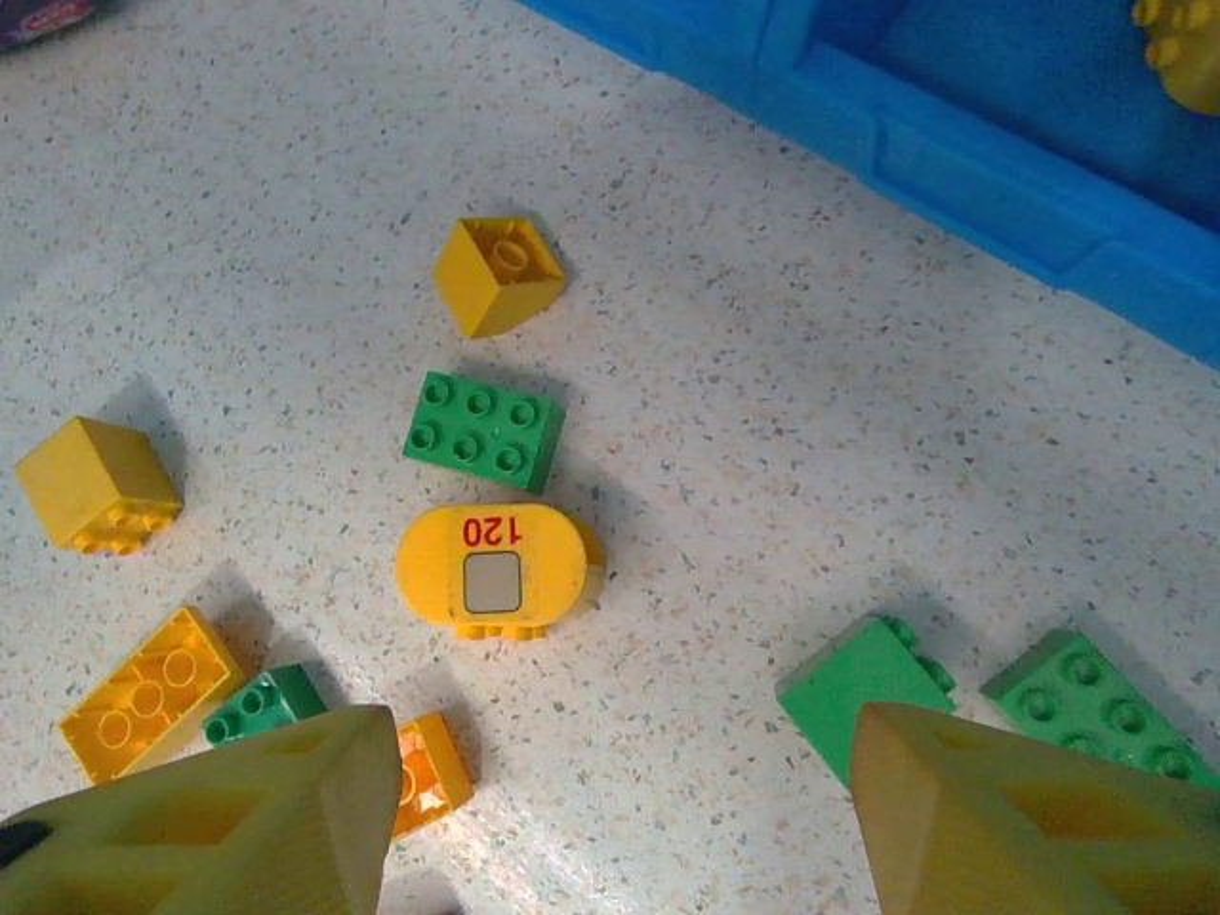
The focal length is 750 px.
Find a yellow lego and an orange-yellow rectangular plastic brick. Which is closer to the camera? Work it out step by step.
Yellow lego: pixel (96, 481), depth: about 26.6 cm
Orange-yellow rectangular plastic brick: pixel (439, 790), depth: about 23.8 cm
Compare the depths: 23.8 < 26.6
Closer to the camera: orange-yellow rectangular plastic brick
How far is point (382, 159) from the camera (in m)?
0.30
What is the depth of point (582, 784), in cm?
25.0
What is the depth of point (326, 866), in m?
0.07
